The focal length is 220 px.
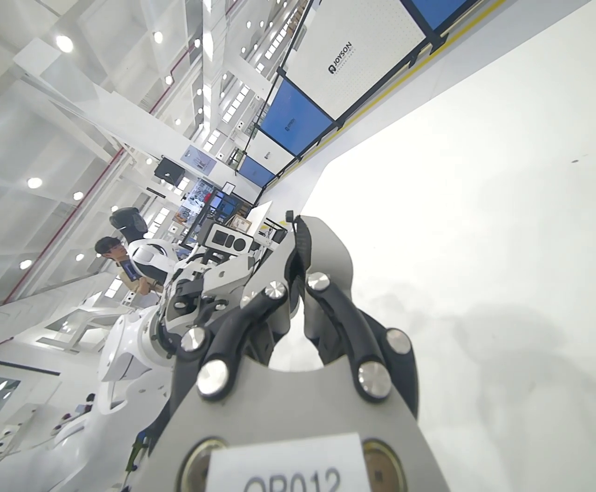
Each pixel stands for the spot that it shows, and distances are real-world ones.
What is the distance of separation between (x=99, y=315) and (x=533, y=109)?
24.700ft

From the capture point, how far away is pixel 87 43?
318.6 centimetres

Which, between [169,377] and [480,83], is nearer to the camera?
[169,377]

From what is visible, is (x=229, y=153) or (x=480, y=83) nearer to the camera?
(x=480, y=83)

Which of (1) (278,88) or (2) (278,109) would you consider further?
(2) (278,109)

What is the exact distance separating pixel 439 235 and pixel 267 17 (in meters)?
7.401

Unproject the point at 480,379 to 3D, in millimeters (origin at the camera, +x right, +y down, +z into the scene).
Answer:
(132, 107, 154)

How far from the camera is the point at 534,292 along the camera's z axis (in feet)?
0.508

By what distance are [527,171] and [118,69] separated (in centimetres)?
586.5

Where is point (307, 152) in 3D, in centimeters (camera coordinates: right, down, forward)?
(11.7, -148.9, 383.1)

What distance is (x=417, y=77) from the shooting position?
1.763 m

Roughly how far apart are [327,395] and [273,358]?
38.1 centimetres

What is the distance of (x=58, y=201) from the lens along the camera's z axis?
427.1 cm

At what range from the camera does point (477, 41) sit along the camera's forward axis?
134.6cm

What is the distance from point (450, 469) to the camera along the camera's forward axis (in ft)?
0.467

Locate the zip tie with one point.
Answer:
(291,217)

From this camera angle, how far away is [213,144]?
5.717 m

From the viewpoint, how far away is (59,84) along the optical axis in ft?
9.255
